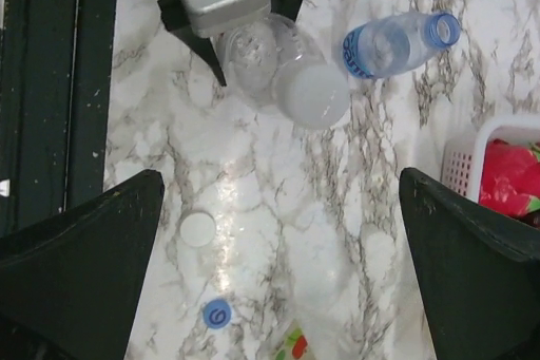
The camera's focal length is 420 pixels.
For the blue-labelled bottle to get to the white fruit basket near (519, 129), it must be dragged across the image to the right.
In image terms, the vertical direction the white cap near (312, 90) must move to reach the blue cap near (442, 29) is up.
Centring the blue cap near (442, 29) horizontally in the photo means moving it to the left.
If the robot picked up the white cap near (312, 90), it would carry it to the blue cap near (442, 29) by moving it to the right in the frame.
